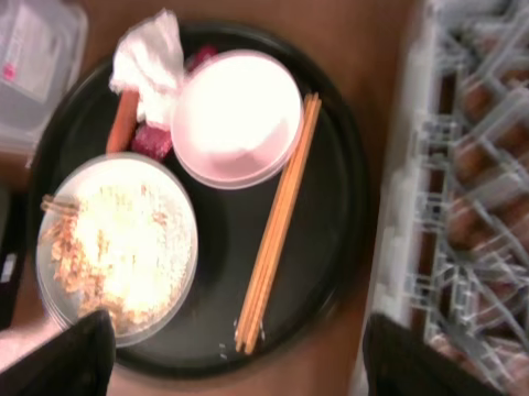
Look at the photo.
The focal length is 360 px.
lateral and vertical end effector move to the white napkin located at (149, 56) (centimeters): left by 8.6 / up by 5.1
lateral and vertical end effector move to the round black tray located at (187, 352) (centimeters): left by 4.4 / down by 20.6
